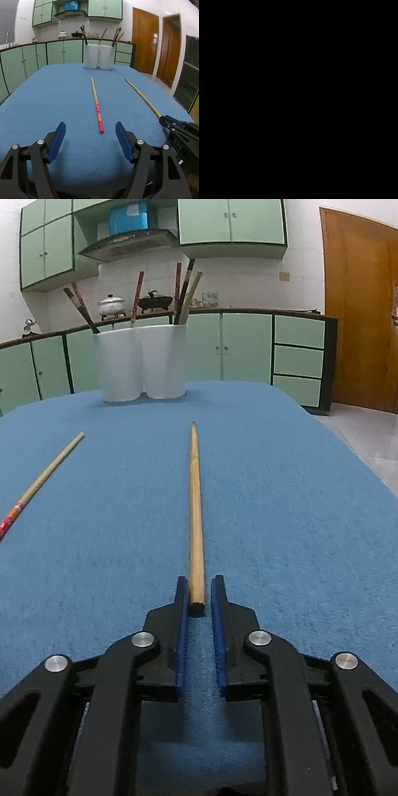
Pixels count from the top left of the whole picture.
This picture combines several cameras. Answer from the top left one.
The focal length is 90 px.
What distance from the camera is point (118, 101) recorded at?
0.733ft

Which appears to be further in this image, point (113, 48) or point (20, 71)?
point (20, 71)

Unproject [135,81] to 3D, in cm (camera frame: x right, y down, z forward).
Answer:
(14.4, -7.1, 36.0)

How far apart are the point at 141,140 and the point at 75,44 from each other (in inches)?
87.19

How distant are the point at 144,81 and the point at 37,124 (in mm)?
410

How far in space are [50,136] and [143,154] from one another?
85mm

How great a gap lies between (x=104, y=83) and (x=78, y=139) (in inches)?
8.37

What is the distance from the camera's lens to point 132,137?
3.36 inches

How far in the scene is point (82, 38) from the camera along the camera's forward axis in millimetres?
1745

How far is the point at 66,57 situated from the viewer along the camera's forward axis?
1.976 metres

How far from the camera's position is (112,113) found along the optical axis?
0.613ft

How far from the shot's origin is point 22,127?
124 millimetres

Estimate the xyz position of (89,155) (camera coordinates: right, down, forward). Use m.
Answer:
(-0.011, 0.074, 0.108)

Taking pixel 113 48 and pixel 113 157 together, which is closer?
pixel 113 157

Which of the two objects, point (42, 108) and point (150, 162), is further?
point (42, 108)

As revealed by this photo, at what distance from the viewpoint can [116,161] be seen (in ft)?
0.339

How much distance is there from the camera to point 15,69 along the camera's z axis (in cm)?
100.2
